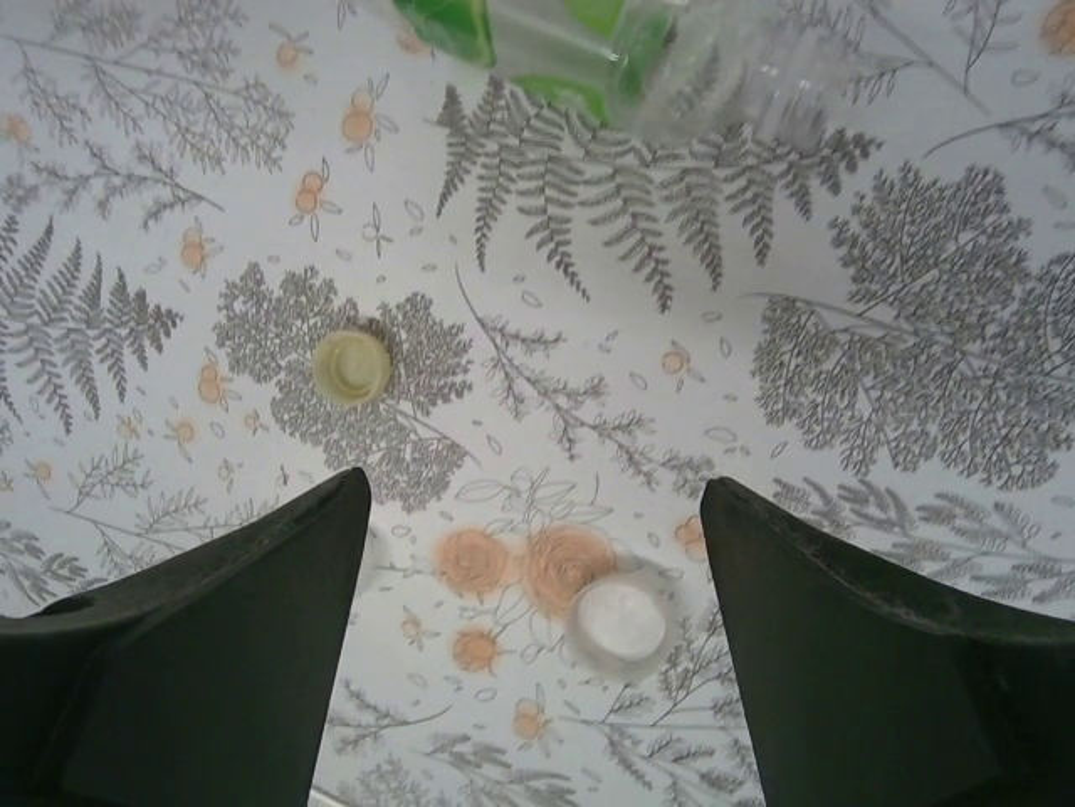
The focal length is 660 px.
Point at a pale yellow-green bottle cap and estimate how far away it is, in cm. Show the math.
Location: (351, 365)
Endpoints: (311, 368), (392, 368)
Size in the image = 392 - 311 = 81 px
Physical size ≈ 3.5 cm
Depth = focal length * physical size / size in the image = 660 * 3.5 / 81 = 28.5 cm
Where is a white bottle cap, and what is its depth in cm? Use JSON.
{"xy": [617, 622], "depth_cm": 26.2}
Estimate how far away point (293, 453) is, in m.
0.289
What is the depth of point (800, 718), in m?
0.092
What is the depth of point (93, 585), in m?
0.326
